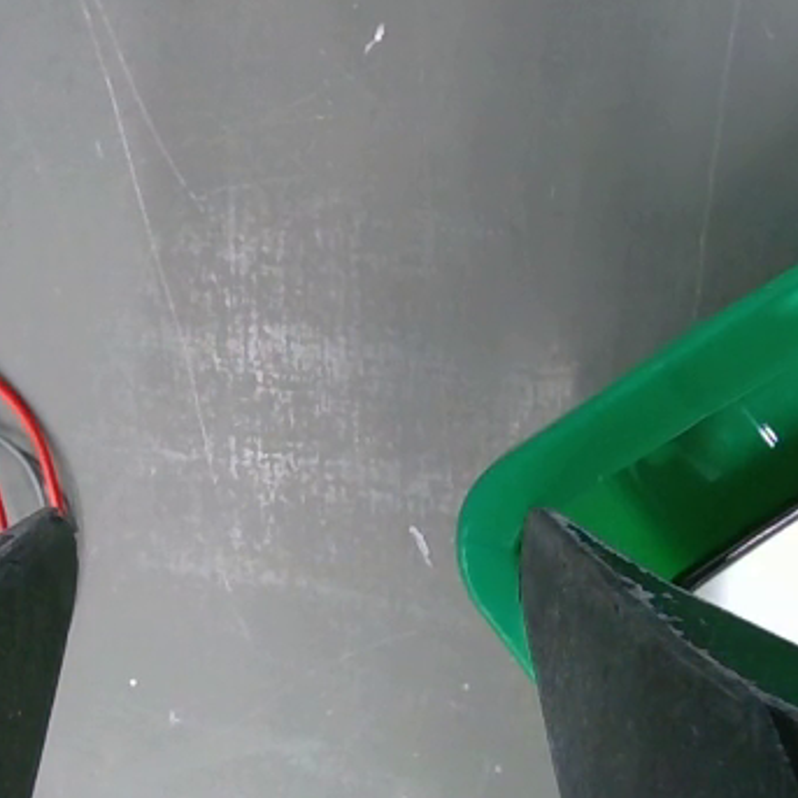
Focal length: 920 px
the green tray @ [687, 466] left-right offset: Right: 3.1 inches
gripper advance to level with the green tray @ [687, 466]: 1.0 inches
